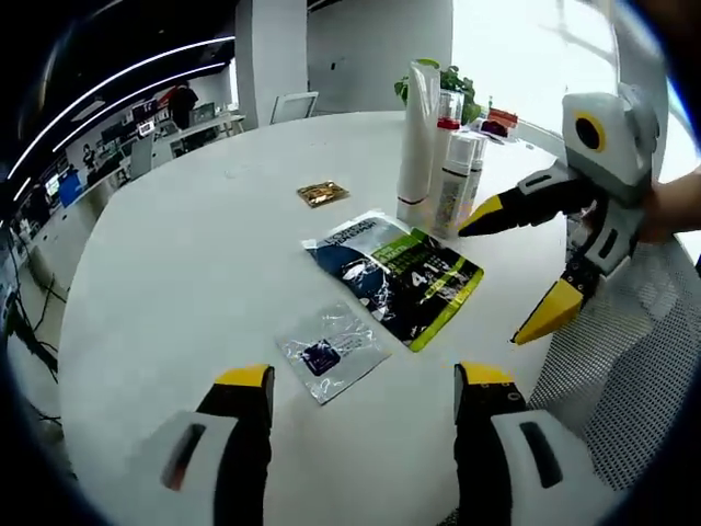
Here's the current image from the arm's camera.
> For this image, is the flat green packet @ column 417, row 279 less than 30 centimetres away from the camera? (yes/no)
yes
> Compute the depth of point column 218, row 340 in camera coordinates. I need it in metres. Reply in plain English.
From the viewpoint of this photo, point column 218, row 340 is 0.16 metres away.
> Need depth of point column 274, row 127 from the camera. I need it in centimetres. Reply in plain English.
Looking through the camera, point column 274, row 127 is about 85 centimetres away.
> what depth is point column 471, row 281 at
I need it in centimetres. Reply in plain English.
From the lens, point column 471, row 281 is about 21 centimetres away.
